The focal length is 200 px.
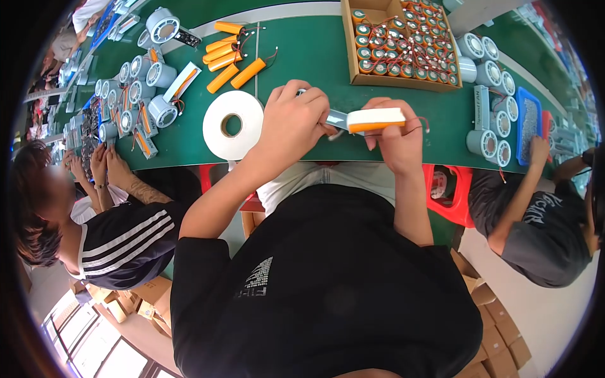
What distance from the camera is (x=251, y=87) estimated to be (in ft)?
1.074

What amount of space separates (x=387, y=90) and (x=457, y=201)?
2.216 feet

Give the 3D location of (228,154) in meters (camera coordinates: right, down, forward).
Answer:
(-0.142, -0.066, 0.350)

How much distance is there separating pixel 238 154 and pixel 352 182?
0.274 m

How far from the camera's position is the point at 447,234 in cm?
106.4

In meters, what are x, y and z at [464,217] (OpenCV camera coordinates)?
(0.694, 0.122, 0.619)

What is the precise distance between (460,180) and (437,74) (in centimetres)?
64.0

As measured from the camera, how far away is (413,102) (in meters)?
0.297

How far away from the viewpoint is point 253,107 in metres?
0.320

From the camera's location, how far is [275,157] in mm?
260

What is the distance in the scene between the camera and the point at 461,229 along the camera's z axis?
106.1 centimetres

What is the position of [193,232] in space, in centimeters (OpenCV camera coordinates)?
(-19.2, 7.6, 29.8)

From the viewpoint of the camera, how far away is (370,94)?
1.010 ft

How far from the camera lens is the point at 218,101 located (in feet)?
1.056

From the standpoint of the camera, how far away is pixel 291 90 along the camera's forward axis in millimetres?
251

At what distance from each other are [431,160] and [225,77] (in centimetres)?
44.0

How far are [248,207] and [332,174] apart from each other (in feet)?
2.085
